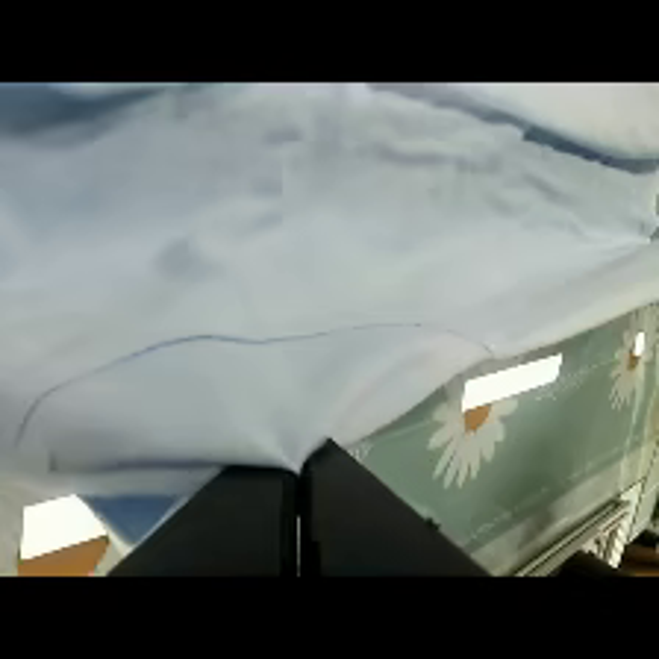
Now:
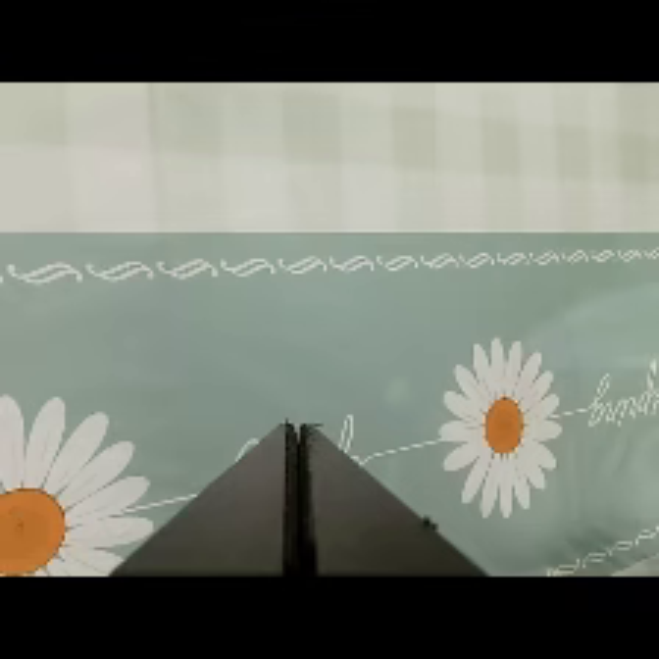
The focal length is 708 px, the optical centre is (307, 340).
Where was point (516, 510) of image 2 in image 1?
[467, 480]
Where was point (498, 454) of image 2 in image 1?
[467, 432]
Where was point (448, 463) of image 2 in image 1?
[431, 443]
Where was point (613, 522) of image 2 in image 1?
[526, 485]
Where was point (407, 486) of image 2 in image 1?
[396, 466]
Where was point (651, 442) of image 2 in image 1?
[569, 416]
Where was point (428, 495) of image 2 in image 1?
[409, 473]
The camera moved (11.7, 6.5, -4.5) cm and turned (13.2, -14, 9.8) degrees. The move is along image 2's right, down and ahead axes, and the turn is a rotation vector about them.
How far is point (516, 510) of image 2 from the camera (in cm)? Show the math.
In image 1: (467, 480)
Lens distortion: small
With the camera's turn undone = (467, 480) rotated by (-13.2, 14, -9.8) degrees = (727, 633)
Shift in x = 727 − 516 = 211 px
Pixels from centre = 727 − 307 = 420 px
Depth = (focal length × move right − pixels from centre × move ahead) ÷ shift = (708 × 11.7 − 420 × (-4.5)) ÷ 211 = (8283.6 − (-1890)) ÷ 211 = 10173.6 ÷ 211 = 48.2 cm
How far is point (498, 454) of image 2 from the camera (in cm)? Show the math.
In image 1: (467, 432)
Lens distortion: small
With the camera's turn undone = (467, 432) rotated by (-13.2, 14, -9.8) degrees = (711, 574)
Shift in x = 711 − 498 = 213 px
Pixels from centre = 711 − 307 = 404 px
Depth = (focal length × move right − pixels from centre × move ahead) ÷ shift = (708 × 11.7 − 404 × (-4.5)) ÷ 213 = (8283.6 − (-1818)) ÷ 213 = 10101.6 ÷ 213 = 47.4 cm
